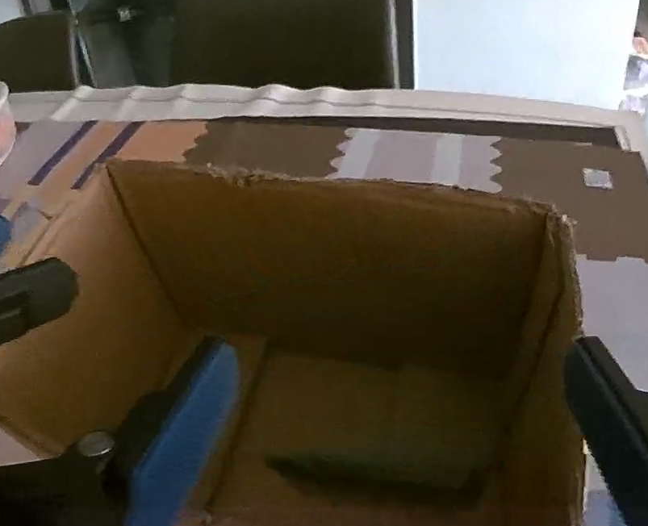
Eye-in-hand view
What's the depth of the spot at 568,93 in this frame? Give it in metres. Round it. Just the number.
1.19
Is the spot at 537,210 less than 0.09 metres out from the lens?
no
